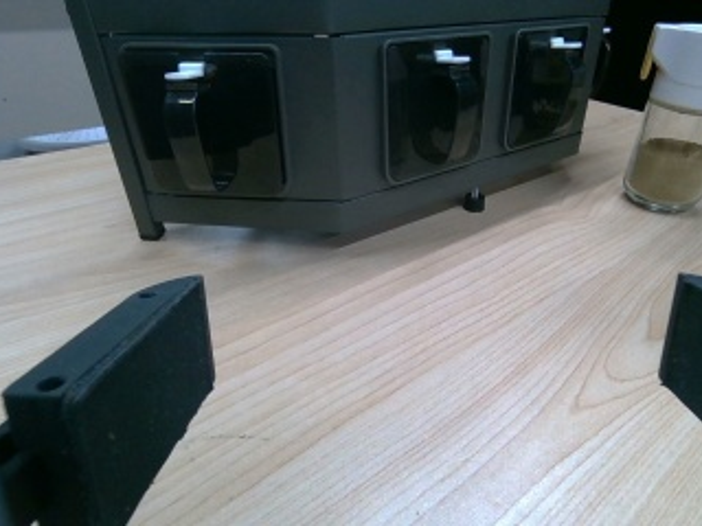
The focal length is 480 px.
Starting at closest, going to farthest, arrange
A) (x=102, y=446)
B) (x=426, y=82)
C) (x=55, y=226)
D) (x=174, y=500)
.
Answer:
(x=102, y=446) < (x=174, y=500) < (x=426, y=82) < (x=55, y=226)

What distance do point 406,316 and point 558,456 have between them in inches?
4.07

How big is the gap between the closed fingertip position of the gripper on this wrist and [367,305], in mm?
156

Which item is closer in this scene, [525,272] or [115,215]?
[525,272]

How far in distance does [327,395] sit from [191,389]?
127 millimetres

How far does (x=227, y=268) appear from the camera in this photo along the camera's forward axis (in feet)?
0.985

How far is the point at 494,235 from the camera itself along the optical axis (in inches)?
13.27

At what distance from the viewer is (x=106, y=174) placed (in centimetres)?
43.3

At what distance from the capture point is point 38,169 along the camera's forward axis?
1.447 ft

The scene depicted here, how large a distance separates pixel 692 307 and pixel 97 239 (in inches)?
13.39

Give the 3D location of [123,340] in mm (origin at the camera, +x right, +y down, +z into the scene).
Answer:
(-33, 11, 72)

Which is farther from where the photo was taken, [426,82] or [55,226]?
[55,226]

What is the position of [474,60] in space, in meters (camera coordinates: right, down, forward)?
(0.077, -0.126, 0.291)

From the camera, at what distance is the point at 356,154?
0.905ft

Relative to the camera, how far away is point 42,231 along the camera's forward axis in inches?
13.42

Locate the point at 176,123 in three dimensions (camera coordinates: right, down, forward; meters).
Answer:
(-0.087, -0.070, 0.246)

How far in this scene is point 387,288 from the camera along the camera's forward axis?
0.922ft

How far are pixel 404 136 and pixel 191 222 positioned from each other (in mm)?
146

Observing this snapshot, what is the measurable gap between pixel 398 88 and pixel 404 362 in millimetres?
153

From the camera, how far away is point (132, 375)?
71 millimetres

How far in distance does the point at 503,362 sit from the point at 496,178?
18.5cm

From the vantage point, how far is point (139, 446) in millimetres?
73

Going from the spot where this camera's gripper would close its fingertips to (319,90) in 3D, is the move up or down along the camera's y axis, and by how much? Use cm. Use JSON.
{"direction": "up", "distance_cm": 9.8}

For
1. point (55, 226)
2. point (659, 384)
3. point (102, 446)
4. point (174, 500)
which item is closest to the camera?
point (102, 446)

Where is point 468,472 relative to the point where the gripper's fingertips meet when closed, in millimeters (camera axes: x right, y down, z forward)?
(27, 72, 65)

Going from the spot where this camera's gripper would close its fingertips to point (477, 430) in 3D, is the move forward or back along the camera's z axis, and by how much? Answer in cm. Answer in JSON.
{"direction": "forward", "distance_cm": 8.1}

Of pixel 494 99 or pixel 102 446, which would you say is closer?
pixel 102 446
